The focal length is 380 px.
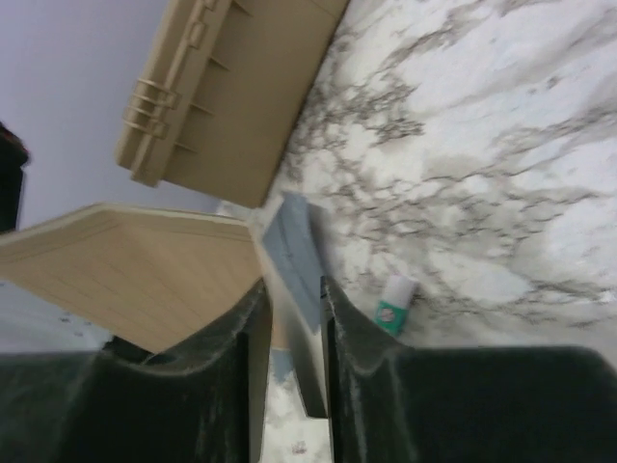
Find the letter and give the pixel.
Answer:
(135, 275)

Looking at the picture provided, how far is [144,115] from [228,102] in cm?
11.0

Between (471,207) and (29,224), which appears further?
(29,224)

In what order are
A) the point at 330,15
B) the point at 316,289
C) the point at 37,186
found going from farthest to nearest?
the point at 37,186 → the point at 330,15 → the point at 316,289

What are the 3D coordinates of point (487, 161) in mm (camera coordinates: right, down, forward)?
(117, -48, 250)

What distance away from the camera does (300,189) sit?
48.8cm

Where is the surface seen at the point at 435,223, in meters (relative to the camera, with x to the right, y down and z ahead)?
(0.089, -0.008, 0.273)

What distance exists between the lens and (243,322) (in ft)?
0.319

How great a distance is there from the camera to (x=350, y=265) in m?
0.344

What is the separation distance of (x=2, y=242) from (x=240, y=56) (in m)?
0.402

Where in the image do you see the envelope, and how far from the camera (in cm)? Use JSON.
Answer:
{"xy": [294, 252], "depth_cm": 44.7}

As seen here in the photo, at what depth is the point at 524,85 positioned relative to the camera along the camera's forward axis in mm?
244

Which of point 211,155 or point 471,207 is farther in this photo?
point 211,155

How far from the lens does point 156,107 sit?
46.9cm

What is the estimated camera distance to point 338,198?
15.69 inches

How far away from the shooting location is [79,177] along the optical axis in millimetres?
759

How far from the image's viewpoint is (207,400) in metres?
0.062

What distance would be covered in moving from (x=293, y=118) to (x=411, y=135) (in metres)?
0.277

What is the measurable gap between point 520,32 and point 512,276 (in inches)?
6.91
